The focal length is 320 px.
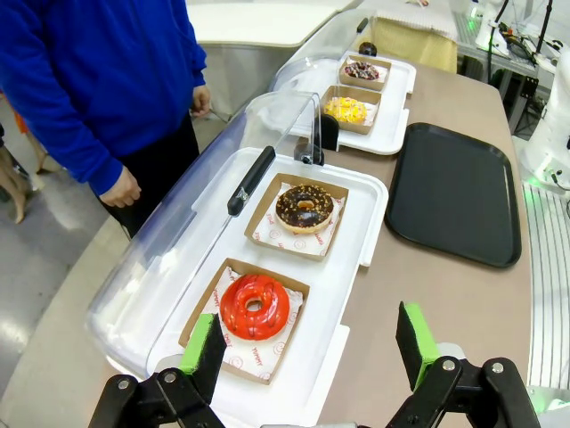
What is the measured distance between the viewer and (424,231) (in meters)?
0.513

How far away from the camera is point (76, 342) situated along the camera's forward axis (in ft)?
4.048

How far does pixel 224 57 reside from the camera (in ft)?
5.911

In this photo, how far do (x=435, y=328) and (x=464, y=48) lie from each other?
154.3cm

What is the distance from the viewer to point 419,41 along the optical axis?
1241 mm

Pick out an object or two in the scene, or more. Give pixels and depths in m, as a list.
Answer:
- red donut (254, 306): 0.421 m
- black tray (454, 191): 0.567 m

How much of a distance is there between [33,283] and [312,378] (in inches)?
74.74

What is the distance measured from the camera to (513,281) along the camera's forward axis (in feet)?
1.446

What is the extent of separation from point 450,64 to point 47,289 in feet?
7.879

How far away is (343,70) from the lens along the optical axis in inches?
31.72

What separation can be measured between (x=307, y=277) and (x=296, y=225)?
0.275 ft

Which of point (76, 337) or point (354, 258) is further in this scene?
point (76, 337)

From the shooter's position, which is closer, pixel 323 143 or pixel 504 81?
pixel 323 143

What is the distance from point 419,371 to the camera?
0.316 ft

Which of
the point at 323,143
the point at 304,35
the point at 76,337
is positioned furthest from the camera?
the point at 76,337

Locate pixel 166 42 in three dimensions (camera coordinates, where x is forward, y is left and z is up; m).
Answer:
(0.589, 0.255, 0.378)

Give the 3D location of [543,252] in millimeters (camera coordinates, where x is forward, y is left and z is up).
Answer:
(611, -637, -83)

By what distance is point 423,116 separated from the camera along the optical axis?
0.723 m
